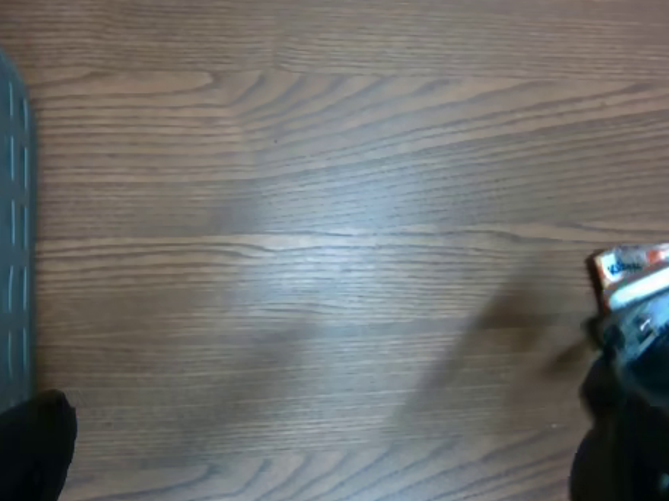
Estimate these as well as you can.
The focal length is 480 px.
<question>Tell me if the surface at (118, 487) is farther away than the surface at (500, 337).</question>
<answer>no</answer>
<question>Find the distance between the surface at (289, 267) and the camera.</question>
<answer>35.0 centimetres</answer>
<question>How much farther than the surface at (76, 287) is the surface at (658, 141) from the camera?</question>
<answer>8.5 centimetres</answer>
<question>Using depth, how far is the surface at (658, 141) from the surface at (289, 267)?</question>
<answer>33.5 centimetres</answer>
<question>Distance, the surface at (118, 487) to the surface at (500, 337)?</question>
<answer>29.9 centimetres</answer>
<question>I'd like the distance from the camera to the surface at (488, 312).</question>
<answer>37.3 centimetres</answer>
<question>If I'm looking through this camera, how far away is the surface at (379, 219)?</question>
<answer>36.3 centimetres</answer>
